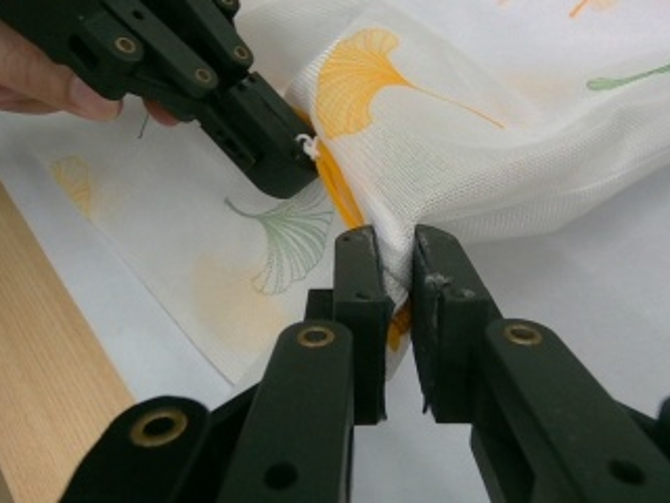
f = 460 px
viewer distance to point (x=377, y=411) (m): 0.080
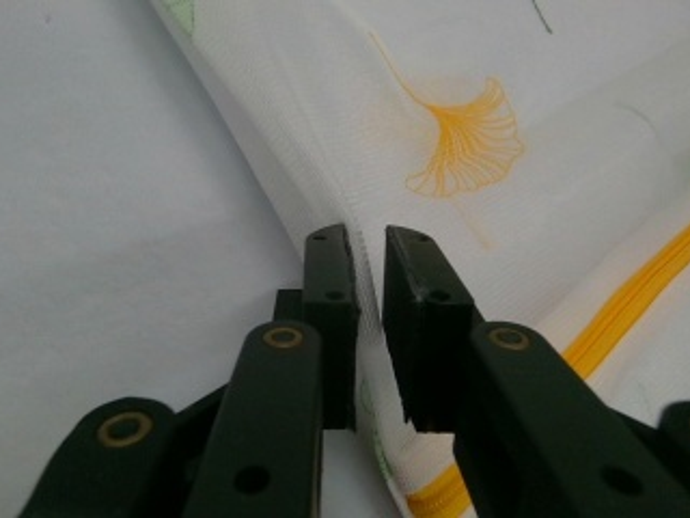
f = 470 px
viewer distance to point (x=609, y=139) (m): 0.178
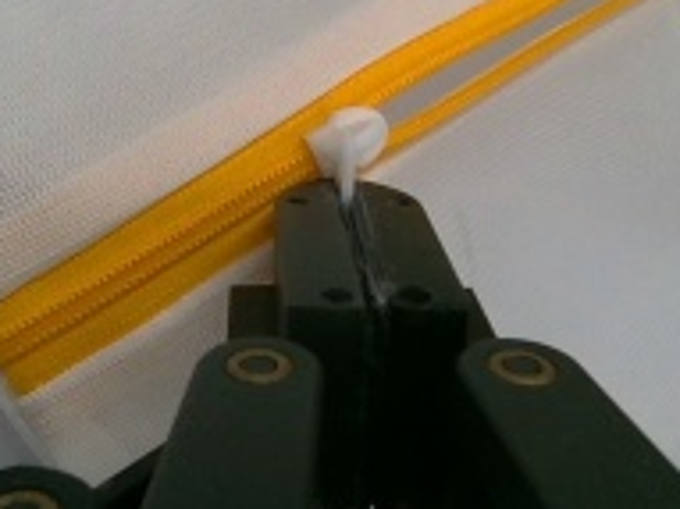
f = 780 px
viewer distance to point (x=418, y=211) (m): 0.105
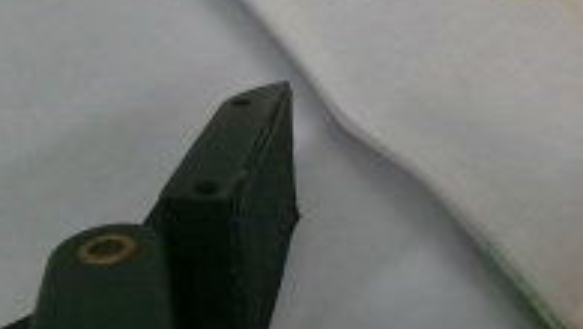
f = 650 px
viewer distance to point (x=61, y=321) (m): 0.064
